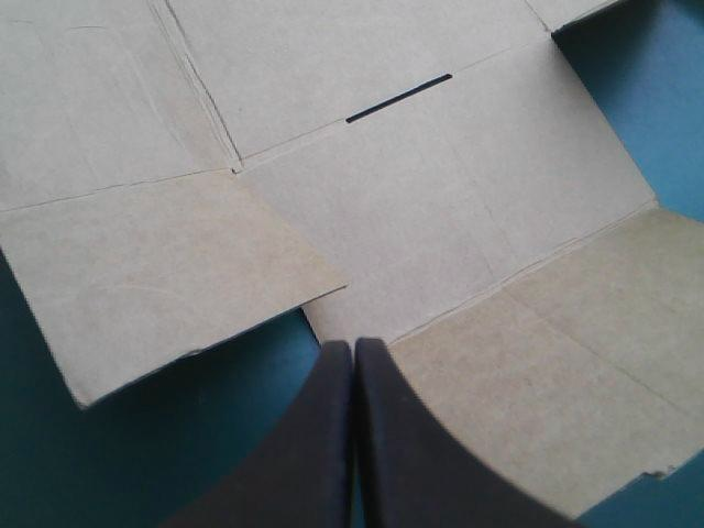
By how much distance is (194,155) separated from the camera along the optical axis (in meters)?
0.245

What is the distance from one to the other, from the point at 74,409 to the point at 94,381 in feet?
0.247

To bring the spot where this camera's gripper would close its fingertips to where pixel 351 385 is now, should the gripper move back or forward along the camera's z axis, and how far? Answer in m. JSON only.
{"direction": "back", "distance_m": 0.024}

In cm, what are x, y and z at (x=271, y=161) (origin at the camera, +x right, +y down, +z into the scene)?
(-3.5, -3.5, 24.9)

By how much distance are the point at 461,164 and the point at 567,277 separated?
70mm

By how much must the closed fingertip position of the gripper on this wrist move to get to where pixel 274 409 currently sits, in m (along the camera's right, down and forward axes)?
(-0.031, 0.039, 0.102)

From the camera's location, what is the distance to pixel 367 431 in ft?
0.277

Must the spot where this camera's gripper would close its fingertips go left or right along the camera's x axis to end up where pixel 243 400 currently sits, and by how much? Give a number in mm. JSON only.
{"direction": "left", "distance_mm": 44}

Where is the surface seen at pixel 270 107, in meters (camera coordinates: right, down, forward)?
(-0.036, -0.061, 0.255)

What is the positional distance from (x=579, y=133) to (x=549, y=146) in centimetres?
1.7

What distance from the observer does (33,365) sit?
0.710ft

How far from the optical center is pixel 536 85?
0.273 metres

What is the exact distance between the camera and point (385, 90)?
26.4 centimetres

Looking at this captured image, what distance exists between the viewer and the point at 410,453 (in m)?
0.074

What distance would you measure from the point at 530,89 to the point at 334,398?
0.227 meters

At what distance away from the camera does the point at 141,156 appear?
0.242m

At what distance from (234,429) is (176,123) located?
0.446 feet

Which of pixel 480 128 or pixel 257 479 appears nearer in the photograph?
pixel 257 479

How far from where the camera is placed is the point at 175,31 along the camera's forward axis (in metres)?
0.259

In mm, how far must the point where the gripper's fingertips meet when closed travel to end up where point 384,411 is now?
35

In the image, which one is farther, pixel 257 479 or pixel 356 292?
pixel 356 292

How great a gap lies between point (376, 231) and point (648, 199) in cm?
13.4

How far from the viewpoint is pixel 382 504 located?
62mm

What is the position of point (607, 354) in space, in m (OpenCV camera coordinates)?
(0.103, 0.047, 0.216)
